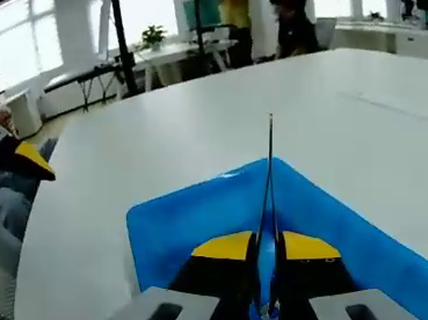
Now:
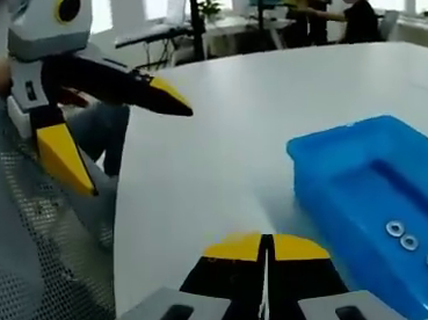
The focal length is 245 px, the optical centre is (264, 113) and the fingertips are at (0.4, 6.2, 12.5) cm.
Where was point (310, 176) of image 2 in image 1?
[148, 250]
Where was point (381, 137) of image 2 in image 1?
[266, 185]
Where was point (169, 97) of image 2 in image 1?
[32, 163]
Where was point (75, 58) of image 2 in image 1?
out of view
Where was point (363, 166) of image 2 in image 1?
[245, 221]
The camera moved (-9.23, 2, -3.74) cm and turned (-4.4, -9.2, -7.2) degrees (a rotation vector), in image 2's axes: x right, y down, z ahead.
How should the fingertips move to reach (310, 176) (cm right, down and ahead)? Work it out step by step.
Same point in image 1: (148, 250)
Lens distortion: too large to triangulate
Depth ≈ 17.0 cm
Right of the camera ≈ 3.3 cm
Down from the camera ≈ 4.5 cm
From the fingertips = (right, down, depth) - fingertips = (3.3, 4.5, 17.0) - (0.4, 6.2, 12.5) = (2.9, -1.7, 4.5) cm
Between the fingers? no
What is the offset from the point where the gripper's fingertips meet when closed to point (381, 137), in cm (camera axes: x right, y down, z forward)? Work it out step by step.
Same point in image 1: (266, 185)
Lens distortion: too large to triangulate
Depth ≈ 22.9 cm
Right of the camera ≈ 11.9 cm
Down from the camera ≈ 2.4 cm
From the fingertips = (right, down, depth) - fingertips = (11.9, 2.4, 22.9) - (0.4, 6.2, 12.5) = (11.5, -3.8, 10.4) cm
Between the fingers? no
